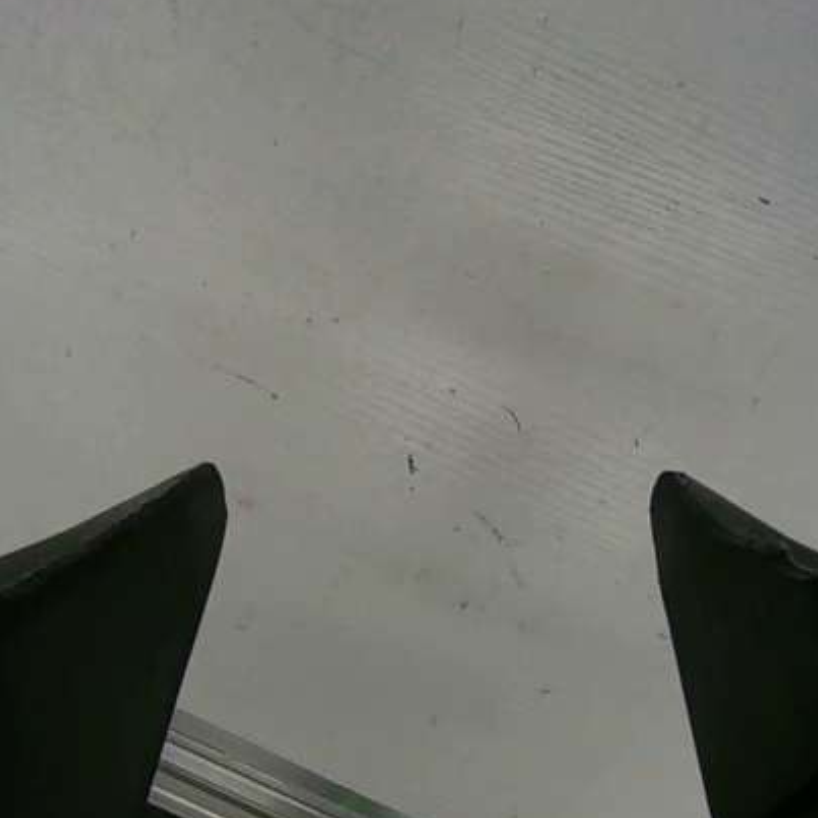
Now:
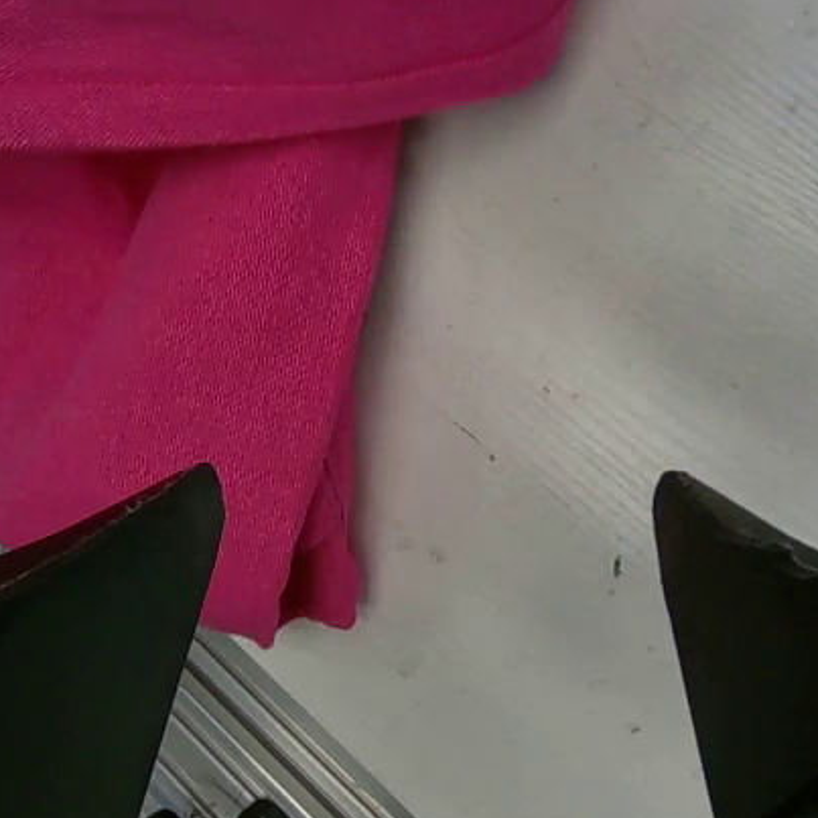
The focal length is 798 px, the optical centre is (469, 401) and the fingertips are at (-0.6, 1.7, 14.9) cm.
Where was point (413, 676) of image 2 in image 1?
[251, 626]
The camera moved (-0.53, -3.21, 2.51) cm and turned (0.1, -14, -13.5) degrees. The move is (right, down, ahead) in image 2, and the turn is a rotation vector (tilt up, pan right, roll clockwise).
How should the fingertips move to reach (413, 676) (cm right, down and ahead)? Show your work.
Match in image 1: (251, 626)
Lens distortion: small
Corrected for the turn = (251, 626) rotated by (-0.1, 14, 13.5) degrees = (405, 586)
Parallax in y = 586 - 676 = -90 px
Pixels from centre = 586 - 401 = 185 px
Depth = (focal length * move down - pixels from centre * move ahead) / parallax = (798 * (-3.21) - 185 * 2.51) / (-90) = (-2561.58 - 464.35) / (-90) = -3025.93 / (-90) = 33.6 cm
Right of the camera = (x - centre x) * depth / focal length = (413 - 469) * 33.6 / 798 = -2.4 cm
Down from the camera = (y - centre y) * depth / focal length = (676 - 401) * 33.6 / 798 = 11.6 cm
From the fingertips = (right, down, depth) - fingertips = (-2.4, 11.6, 33.6) - (-0.6, 1.7, 14.9) = (-1.8, 9.9, 18.7) cm
Is that point where the fingertips would close? no
